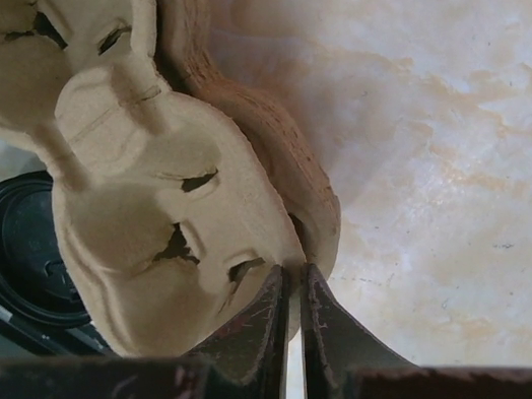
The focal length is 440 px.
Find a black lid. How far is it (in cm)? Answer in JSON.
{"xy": [19, 268], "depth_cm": 26.8}
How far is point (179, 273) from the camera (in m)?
0.211
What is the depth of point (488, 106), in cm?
22.7
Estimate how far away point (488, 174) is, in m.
0.241
